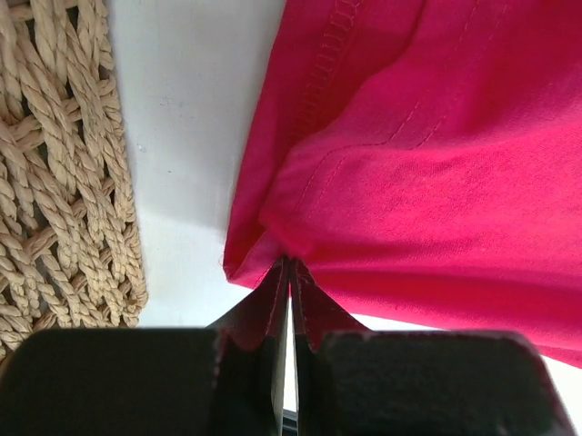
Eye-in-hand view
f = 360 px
Question: Report the depth difference of point (229, 33) with respect to point (542, 86). Answer in cm. Roughly is fine.
Answer: 2 cm.

Question: Checking: how far is point (170, 45) from point (229, 33) in cm? Roughly is fine.
Answer: 2 cm.

Question: How far is point (64, 162) from where the picture was taken?
[A] 6 cm
[B] 4 cm
[C] 11 cm
Answer: C

